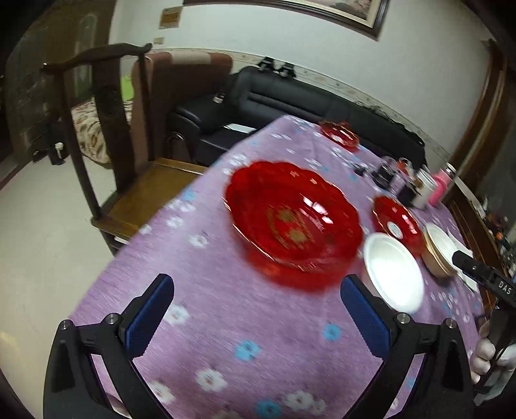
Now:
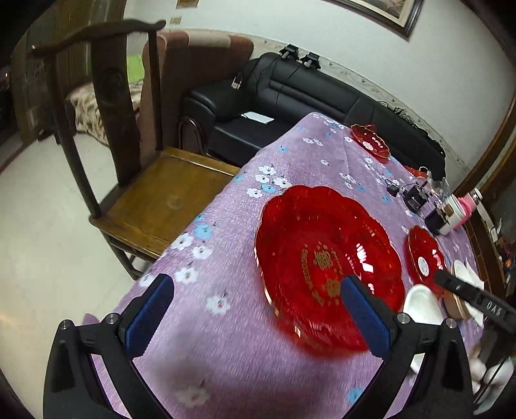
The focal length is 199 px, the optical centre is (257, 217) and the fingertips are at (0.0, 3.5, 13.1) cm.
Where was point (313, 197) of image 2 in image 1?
[275, 170]
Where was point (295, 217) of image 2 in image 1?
[259, 184]
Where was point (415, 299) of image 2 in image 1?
[380, 248]
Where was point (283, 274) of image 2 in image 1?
[251, 223]
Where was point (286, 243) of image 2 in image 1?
[253, 203]
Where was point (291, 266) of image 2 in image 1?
[257, 218]
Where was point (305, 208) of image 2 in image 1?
[268, 178]
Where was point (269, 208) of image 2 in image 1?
[236, 176]
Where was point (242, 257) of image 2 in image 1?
[218, 210]
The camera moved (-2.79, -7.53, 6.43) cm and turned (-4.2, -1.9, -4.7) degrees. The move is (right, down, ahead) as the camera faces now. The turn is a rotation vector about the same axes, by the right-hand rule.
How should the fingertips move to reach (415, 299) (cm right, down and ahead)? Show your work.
Match in image 1: (380, 248)
Lens distortion: too large to triangulate
Depth by eye: about 20.6 cm
Right of the camera: about 23.4 cm
Down from the camera: about 12.3 cm
From the fingertips = (right, down, depth) - fingertips = (23.4, 12.3, 20.6) - (0.0, 3.5, 13.1) = (23.4, 8.8, 7.5) cm
Between the fingers? no
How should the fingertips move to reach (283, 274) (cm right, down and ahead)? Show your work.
Match in image 1: (251, 223)
Lens distortion: small
Corrected for the turn = (251, 223) rotated by (4.2, 1.9, 4.7) degrees = (258, 208)
Shift in y = 208 - 274 = -66 px
Pixels from centre = 208 - 217 = -9 px
Depth = (focal length * move down - pixels from centre * move ahead) / shift = (199 * (-7.53) - (-9) * 6.43) / (-66) = (-1498.47 - (-57.87)) / (-66) = -1440.6 / (-66) = 21.8 cm
Right of the camera: about 2.9 cm
Down from the camera: about 6.5 cm
From the fingertips = (right, down, depth) - fingertips = (2.9, 6.5, 21.8) - (0.0, 3.5, 13.1) = (2.9, 3.0, 8.7) cm
Between the fingers? no
